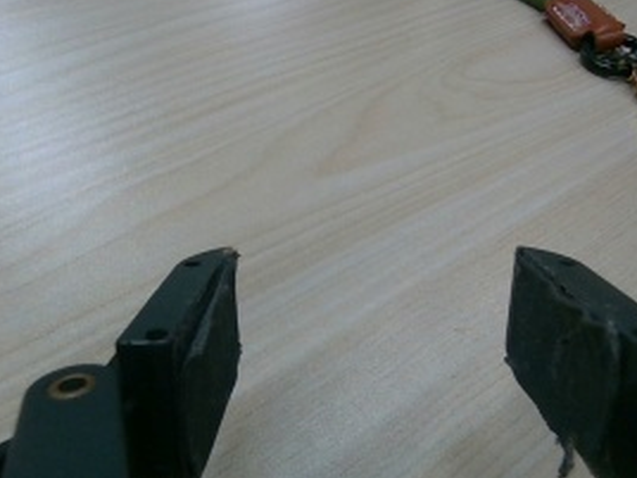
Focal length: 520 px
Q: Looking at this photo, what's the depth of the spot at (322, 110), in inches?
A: 7.6 in
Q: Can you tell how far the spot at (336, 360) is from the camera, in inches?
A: 5.0 in
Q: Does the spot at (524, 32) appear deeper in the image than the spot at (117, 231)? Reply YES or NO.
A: YES
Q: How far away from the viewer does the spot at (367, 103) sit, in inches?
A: 7.8 in
